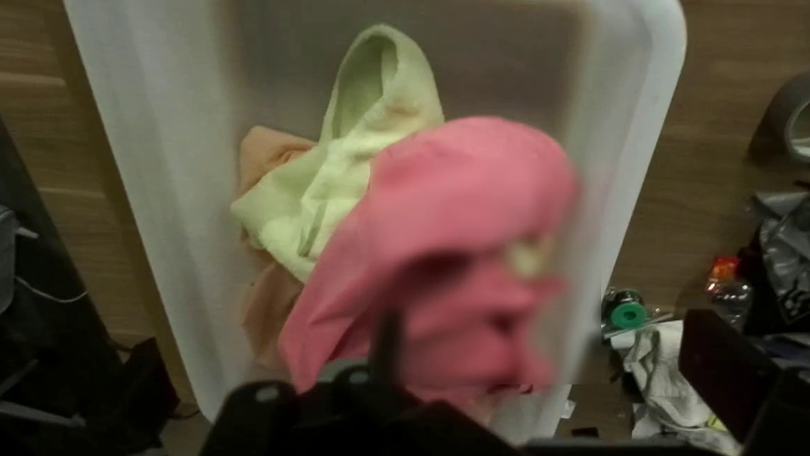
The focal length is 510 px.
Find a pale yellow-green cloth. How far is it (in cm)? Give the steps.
Location: (293, 209)
Edges: (265, 249), (422, 52)
Span in pixels = √((422 − 265)² + (249 − 52)²) = 252 px
True span ≈ 16.3 cm
Distance = focal length × true span ÷ span in pixels = 510 × 16.3 ÷ 252 = 33.0 cm
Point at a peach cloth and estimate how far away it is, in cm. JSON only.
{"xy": [270, 148], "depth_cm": 35.0}
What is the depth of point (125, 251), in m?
0.805
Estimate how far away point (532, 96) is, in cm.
32.4
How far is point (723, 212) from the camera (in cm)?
65.0
